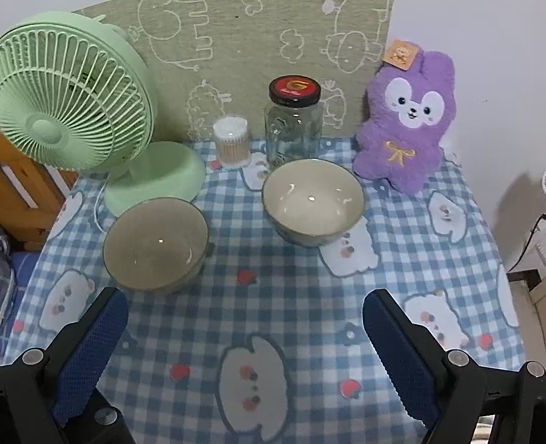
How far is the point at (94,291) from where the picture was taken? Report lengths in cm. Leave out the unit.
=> 36.1
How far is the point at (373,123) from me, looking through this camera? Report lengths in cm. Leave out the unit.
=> 43.5
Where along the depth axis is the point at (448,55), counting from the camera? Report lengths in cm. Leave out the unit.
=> 39.6
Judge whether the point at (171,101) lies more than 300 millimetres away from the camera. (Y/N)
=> Y
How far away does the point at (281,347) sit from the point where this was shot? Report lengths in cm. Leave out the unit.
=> 32.9
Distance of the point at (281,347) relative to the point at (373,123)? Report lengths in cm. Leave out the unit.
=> 33.6
